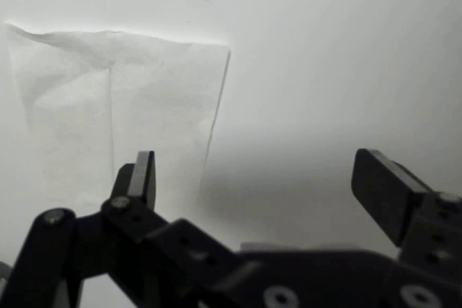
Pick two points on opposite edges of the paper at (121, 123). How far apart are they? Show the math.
Physical span ≈ 15.3 cm
Endpoints: (26, 118), (211, 129)
Span in the image = √((211 - 26)² + (129 - 118)²) = 185 px
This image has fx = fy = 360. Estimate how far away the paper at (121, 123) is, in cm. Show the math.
Distance from the camera = focal length · physical span / span in the image = 360 · 15.3 / 185 = 29.8 cm
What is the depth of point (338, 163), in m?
0.33
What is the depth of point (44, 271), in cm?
8.6
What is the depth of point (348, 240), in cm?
39.9
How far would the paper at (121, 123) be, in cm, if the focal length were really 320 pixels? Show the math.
Distance from the camera = focal length · physical span / span in the image = 320 · 15.3 / 185 = 26.5 cm
